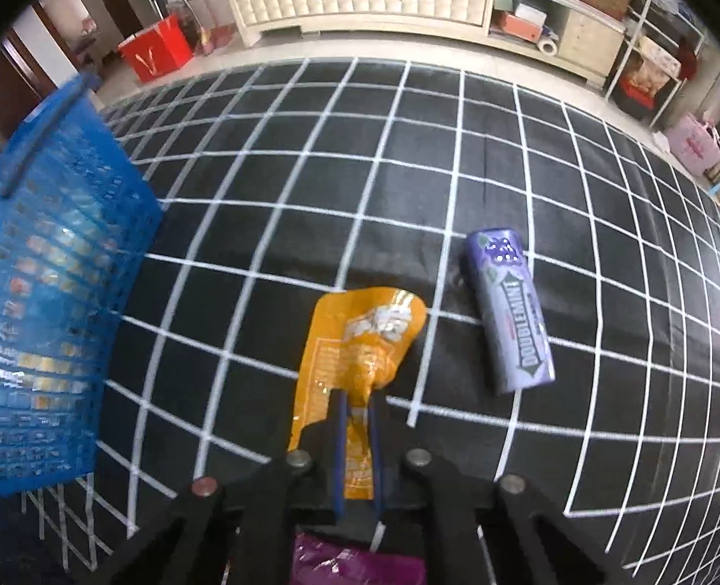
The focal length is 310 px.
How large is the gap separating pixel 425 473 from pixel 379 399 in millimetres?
40

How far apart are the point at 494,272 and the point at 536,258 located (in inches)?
1.82

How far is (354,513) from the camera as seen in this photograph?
0.394 ft

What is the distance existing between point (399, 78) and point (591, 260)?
214 millimetres

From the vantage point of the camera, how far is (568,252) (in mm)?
157

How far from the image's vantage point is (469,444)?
127 mm

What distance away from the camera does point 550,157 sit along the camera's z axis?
184mm

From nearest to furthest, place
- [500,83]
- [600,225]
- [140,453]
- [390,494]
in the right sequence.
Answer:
[390,494] < [140,453] < [600,225] < [500,83]

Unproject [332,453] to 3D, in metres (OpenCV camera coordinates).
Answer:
(-0.008, 0.045, 0.078)

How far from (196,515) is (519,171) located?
23.8cm

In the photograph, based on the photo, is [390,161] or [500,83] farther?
[500,83]

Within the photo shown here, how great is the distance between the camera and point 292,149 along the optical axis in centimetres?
20.0

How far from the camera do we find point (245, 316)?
0.159 meters

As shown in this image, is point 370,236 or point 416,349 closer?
point 416,349

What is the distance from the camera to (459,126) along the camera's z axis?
0.646 feet

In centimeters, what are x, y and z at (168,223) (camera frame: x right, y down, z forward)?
(-13.9, -5.3, 18.9)

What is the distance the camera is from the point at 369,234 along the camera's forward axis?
170 mm
